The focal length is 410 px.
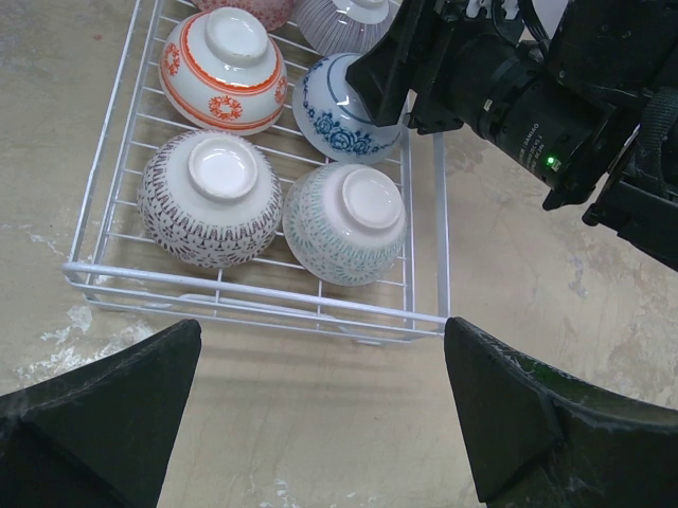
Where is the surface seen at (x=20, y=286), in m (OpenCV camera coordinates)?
(-0.244, 0.022, 0.307)

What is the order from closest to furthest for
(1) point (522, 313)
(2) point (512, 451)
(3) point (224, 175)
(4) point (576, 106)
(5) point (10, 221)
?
(2) point (512, 451) → (4) point (576, 106) → (3) point (224, 175) → (5) point (10, 221) → (1) point (522, 313)

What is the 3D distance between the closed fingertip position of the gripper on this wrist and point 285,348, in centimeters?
23.9

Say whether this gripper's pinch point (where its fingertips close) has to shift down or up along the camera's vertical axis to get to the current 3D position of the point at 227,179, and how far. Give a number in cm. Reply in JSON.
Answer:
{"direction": "up", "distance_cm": 7.9}

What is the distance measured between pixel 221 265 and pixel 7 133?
8.22 inches

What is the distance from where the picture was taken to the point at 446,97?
28.7cm

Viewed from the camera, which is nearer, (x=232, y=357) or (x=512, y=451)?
(x=512, y=451)

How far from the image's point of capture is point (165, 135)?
0.38 metres

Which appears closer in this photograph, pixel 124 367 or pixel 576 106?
pixel 124 367

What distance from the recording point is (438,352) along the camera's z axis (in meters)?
0.44

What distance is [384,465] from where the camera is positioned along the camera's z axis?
1.254 ft

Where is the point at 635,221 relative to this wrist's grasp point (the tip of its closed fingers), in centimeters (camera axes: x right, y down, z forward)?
(16.2, -4.4, 6.8)

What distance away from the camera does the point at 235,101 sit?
13.15 inches

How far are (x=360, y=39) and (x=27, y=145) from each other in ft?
1.04

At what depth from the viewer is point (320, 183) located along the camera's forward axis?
334 mm

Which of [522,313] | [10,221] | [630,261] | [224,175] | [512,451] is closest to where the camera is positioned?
[512,451]

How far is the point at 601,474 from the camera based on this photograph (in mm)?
61

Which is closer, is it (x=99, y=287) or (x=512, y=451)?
(x=512, y=451)

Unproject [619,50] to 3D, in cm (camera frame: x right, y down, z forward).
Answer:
(12.8, -9.7, 19.0)

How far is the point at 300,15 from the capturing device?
0.42 meters

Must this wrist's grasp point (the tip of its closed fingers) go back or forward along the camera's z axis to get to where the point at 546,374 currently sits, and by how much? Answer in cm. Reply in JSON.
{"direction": "back", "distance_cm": 5.6}

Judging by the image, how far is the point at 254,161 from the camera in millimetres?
296

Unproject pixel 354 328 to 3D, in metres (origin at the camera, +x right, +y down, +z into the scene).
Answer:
(0.010, 0.070, 0.408)

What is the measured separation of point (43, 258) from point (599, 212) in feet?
1.28

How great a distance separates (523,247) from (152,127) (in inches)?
17.91

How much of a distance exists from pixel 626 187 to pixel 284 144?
31.6 cm

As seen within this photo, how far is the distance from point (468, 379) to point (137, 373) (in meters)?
0.09
